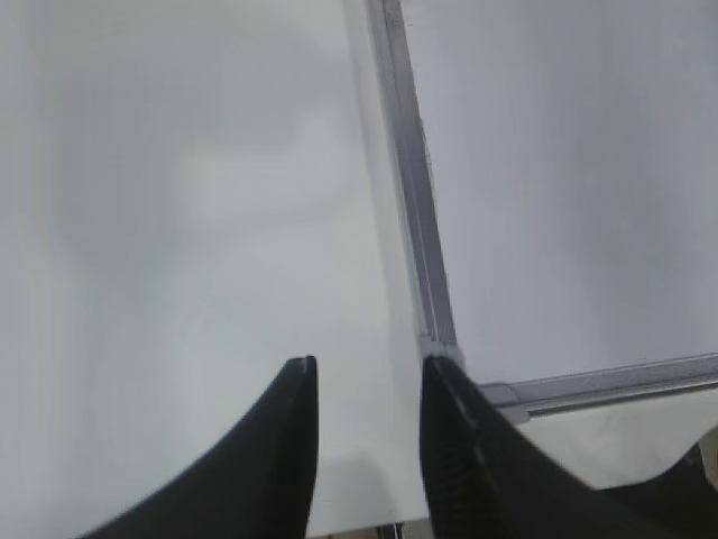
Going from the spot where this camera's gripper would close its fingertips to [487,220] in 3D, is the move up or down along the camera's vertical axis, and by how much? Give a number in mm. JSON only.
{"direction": "up", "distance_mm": 54}

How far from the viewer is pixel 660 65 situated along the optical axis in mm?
344

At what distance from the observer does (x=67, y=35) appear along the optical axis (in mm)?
341

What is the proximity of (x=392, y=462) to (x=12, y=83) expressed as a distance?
31.7 cm

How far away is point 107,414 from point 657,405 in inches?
12.21

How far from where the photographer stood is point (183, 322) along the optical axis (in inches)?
12.52

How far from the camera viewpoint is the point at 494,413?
9.2 cm

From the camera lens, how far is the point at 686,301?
32.4 cm

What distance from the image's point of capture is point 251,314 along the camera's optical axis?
0.319 m

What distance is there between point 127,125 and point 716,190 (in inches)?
13.97

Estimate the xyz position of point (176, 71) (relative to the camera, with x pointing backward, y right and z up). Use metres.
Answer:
(-0.339, -0.111, 0.110)

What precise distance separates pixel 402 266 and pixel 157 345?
0.147 m

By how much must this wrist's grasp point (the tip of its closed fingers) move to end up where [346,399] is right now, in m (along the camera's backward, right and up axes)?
(-0.194, -0.010, -0.049)

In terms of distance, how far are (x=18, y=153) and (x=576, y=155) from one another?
333mm

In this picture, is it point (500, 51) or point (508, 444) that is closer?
point (508, 444)

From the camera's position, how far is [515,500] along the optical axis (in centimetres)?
6.9

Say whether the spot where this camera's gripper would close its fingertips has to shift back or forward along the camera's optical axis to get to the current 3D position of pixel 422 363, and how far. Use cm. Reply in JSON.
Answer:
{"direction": "forward", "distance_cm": 19.7}

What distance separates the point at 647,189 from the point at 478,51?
132 mm

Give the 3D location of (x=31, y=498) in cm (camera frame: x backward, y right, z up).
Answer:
(-30.4, -17.9, -13.5)

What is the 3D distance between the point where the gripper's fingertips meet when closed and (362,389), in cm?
20.0

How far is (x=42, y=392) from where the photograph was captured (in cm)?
31.2

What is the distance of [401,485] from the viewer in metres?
0.308

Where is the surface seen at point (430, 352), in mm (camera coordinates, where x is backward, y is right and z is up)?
(-318, 41, -58)

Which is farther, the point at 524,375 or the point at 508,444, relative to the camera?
the point at 524,375
